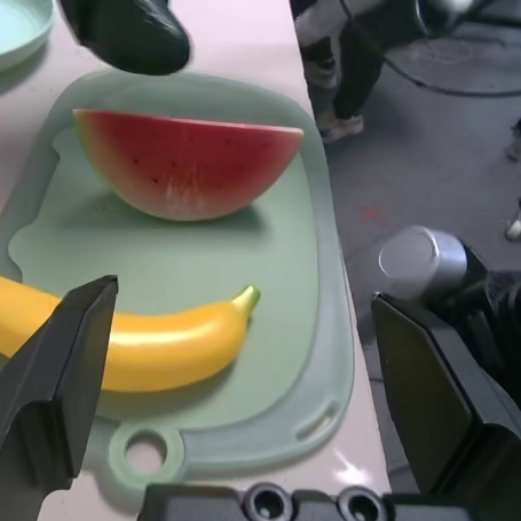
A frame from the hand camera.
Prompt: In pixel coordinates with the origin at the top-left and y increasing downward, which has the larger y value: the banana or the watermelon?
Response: the banana

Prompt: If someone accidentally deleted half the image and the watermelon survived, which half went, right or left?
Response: right

